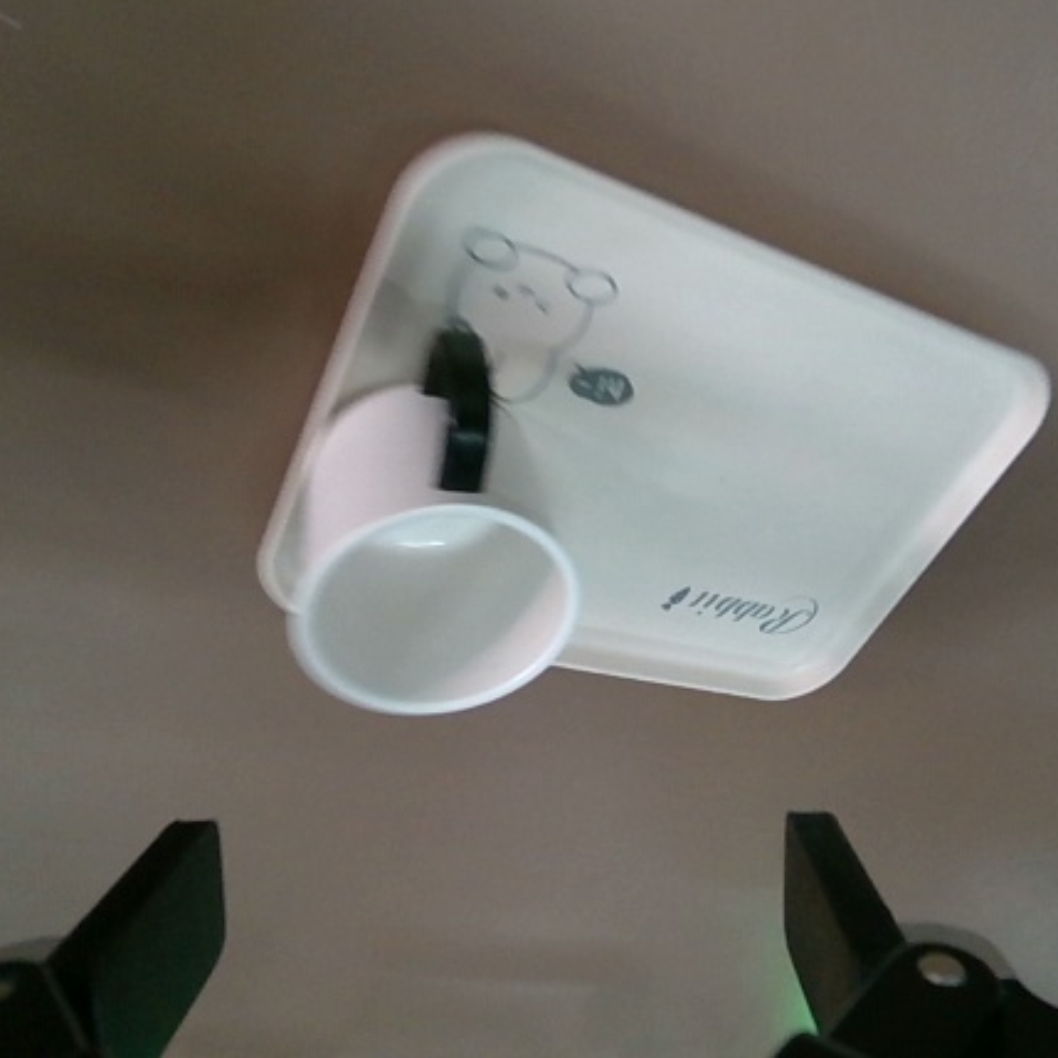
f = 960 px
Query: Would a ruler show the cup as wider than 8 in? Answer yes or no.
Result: no
